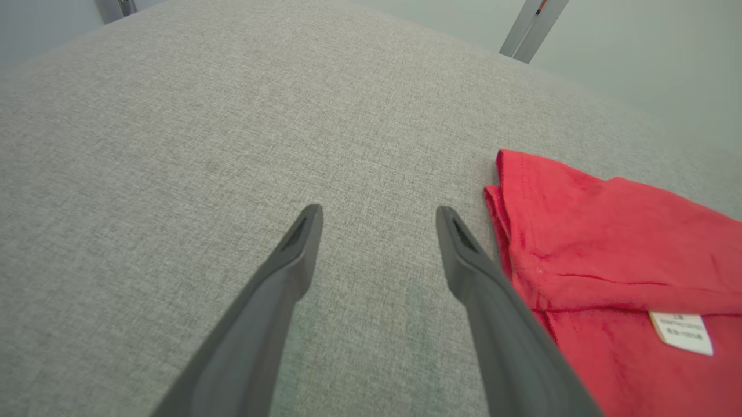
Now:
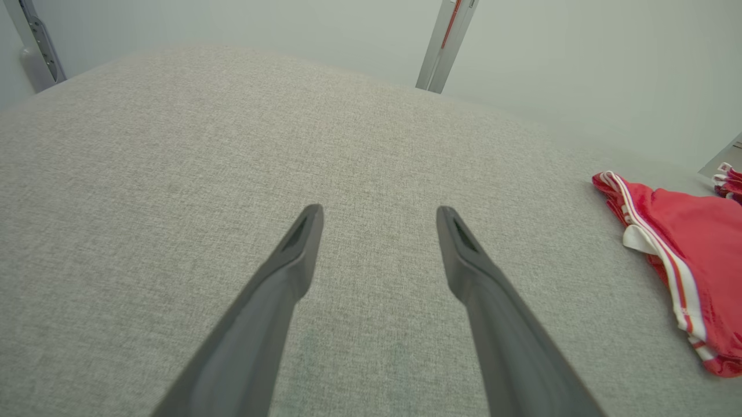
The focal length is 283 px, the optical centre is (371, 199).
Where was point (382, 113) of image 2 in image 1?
[472, 88]
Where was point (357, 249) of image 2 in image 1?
[432, 283]
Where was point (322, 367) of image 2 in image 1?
out of view
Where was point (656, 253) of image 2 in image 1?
out of view
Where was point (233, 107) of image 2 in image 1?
[293, 65]
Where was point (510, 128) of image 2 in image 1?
[632, 126]
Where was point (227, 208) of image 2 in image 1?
[273, 202]
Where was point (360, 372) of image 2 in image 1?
out of view
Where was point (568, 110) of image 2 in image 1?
[685, 105]
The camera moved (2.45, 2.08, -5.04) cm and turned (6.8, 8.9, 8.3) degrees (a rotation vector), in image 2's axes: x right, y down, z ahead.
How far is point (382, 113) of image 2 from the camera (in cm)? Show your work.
In image 1: (472, 88)
Lens distortion: small
Corrected for the turn = (472, 88) rotated by (-6.8, -8.9, -8.3) degrees = (409, 119)
Parallax in x = 409 − 382 = 27 px
Pixels from centre = 409 − 371 = 38 px
Depth = (focal length × move right − pixels from centre × move ahead) ÷ parallax = (283 × 2.45 − 38 × (-5.04)) ÷ 27 = (693.35 − (-191.52)) ÷ 27 = 884.87 ÷ 27 = 32.8 cm
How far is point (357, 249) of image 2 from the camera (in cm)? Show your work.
In image 1: (432, 283)
Lens distortion: small
Corrected for the turn = (432, 283) rotated by (-6.8, -8.9, -8.3) degrees = (403, 312)
Parallax in y = 312 − 249 = 63 px
Pixels from centre = 312 − 199 = 113 px
Depth = (focal length × move down − pixels from centre × move ahead) ÷ parallax = (283 × 2.08 − 113 × (-5.04)) ÷ 63 = (588.64 − (-569.52)) ÷ 63 = 1158.16 ÷ 63 = 18.4 cm
